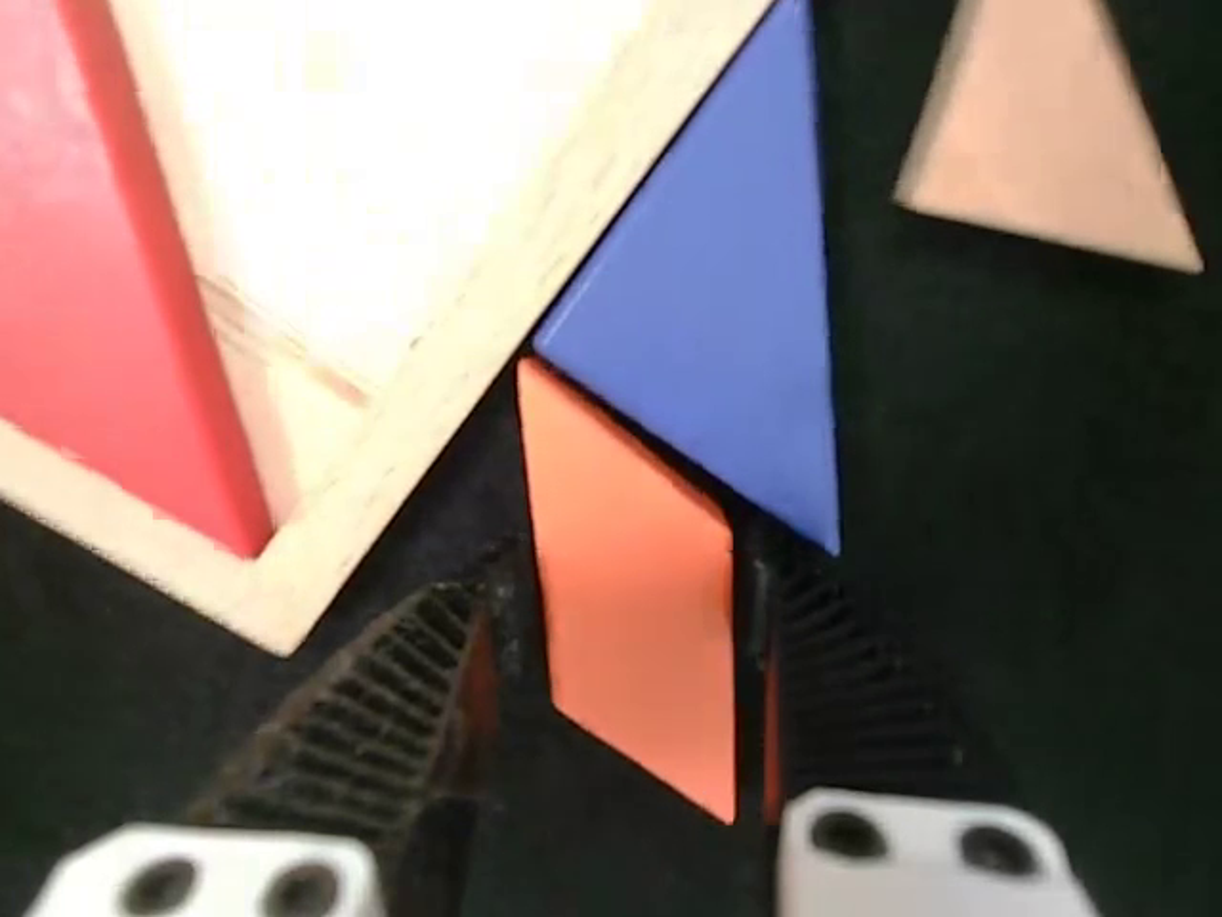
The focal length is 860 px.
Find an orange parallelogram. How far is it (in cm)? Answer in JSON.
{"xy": [631, 631], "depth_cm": 12.0}
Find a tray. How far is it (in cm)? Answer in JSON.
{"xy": [411, 459], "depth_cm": 10.8}
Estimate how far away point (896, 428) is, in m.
0.11
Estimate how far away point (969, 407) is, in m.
0.11
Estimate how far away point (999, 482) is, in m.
0.12
